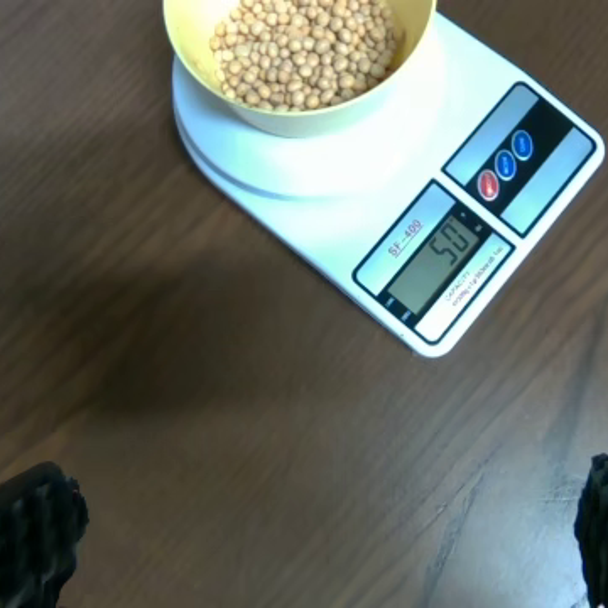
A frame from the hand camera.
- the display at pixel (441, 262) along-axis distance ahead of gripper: 7.4 inches.
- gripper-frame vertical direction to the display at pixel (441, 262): Down.
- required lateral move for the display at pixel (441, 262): Right.
